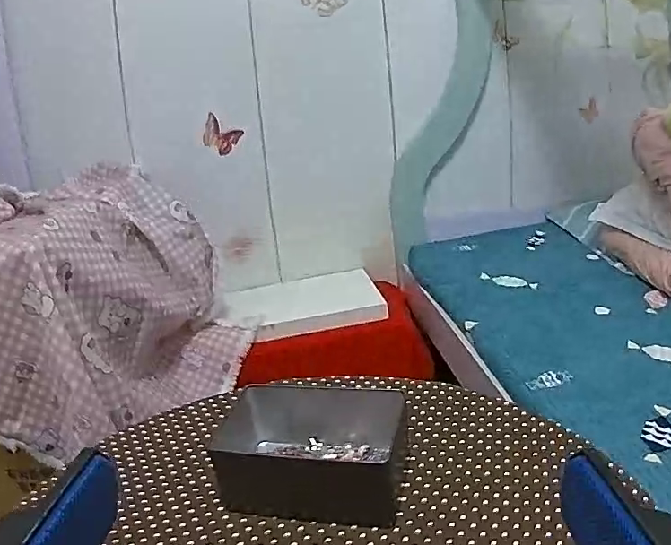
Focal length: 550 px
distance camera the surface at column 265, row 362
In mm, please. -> 1449
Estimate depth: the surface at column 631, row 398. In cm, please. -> 90.4
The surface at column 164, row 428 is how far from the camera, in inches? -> 21.4
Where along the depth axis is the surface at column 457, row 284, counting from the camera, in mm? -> 1468
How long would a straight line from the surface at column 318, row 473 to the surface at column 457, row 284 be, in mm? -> 1148
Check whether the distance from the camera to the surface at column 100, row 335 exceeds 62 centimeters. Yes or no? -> Yes.
